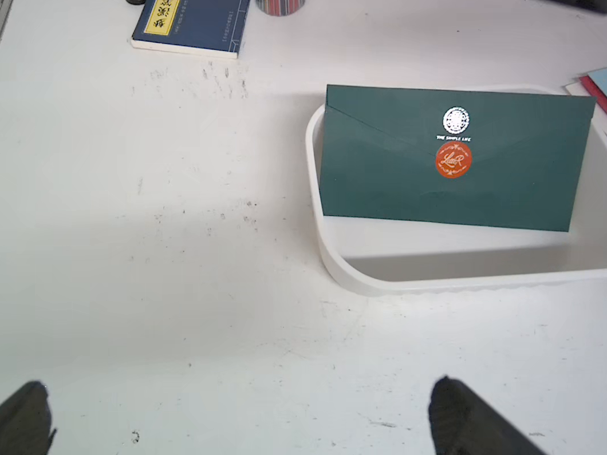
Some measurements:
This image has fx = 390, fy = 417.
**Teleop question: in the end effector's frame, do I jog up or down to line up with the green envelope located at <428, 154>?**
down

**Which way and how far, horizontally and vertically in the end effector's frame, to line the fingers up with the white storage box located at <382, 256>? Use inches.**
right by 4.6 in; down by 4.6 in

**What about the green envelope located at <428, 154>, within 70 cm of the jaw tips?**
yes

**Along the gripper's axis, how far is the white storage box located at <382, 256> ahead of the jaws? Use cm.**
roughly 20.9 cm

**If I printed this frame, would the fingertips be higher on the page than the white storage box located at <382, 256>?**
no

